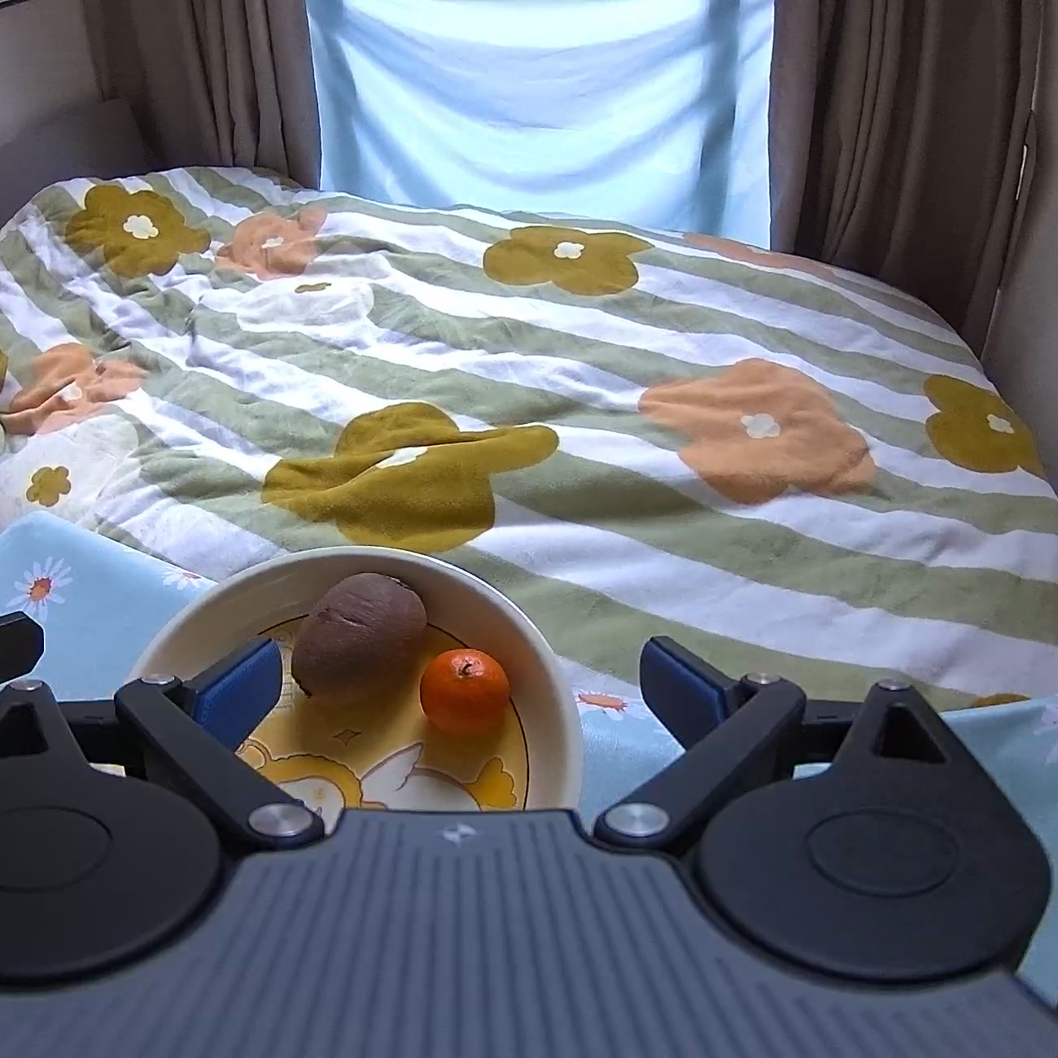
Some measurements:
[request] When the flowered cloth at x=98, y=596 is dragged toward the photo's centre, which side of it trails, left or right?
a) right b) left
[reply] b
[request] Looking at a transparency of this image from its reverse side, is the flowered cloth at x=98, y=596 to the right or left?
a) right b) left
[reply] a
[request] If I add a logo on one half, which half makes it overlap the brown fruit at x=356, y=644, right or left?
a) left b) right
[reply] a
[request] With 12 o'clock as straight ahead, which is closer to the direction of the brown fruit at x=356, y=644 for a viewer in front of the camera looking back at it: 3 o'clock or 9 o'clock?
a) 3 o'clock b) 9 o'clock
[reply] a
